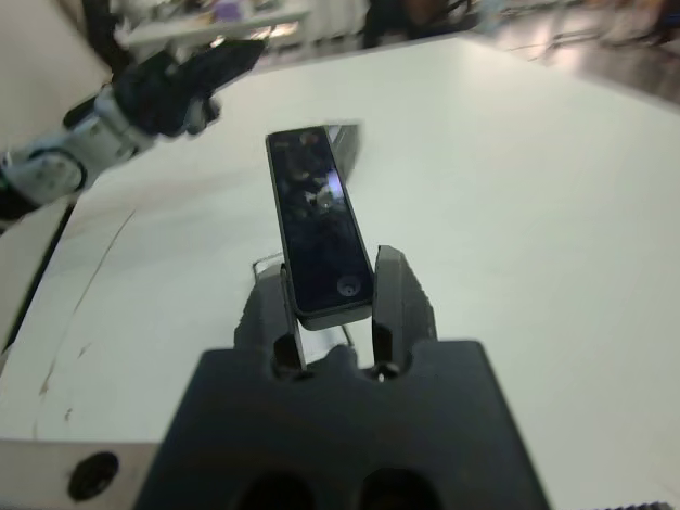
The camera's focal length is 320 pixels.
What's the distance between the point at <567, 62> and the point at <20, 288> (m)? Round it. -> Roughly 3.54 m
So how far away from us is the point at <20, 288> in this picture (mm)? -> Roughly 300 mm
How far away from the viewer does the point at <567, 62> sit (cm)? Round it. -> Roughly 261 cm
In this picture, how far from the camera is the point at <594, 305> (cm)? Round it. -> Roughly 22 cm
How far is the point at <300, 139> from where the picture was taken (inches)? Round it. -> Roughly 6 in
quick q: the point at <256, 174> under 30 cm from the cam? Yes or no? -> No
